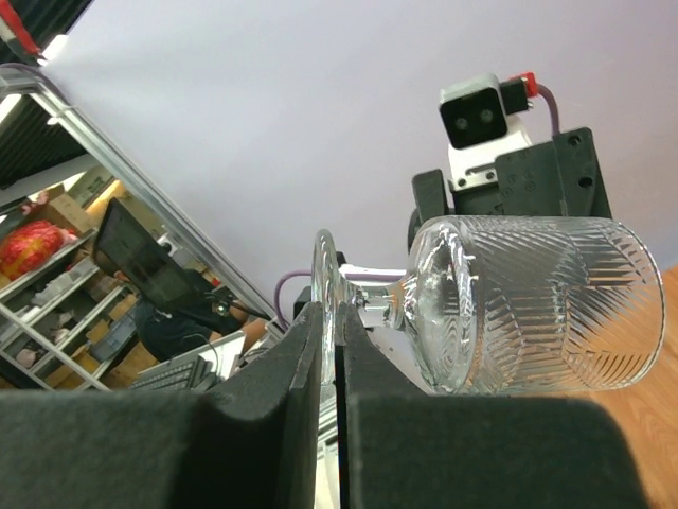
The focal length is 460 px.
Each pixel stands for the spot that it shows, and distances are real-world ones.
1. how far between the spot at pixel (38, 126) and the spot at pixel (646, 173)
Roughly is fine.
~464 cm
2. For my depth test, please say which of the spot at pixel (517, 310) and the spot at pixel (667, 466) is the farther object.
the spot at pixel (667, 466)
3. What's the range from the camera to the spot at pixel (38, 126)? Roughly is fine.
~401 cm
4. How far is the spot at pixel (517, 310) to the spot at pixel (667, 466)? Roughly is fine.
~59 cm
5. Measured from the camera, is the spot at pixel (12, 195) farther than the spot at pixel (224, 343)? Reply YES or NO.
YES
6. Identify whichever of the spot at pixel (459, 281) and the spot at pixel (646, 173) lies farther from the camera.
the spot at pixel (646, 173)
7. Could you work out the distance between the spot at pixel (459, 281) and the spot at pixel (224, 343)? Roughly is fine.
~71 cm
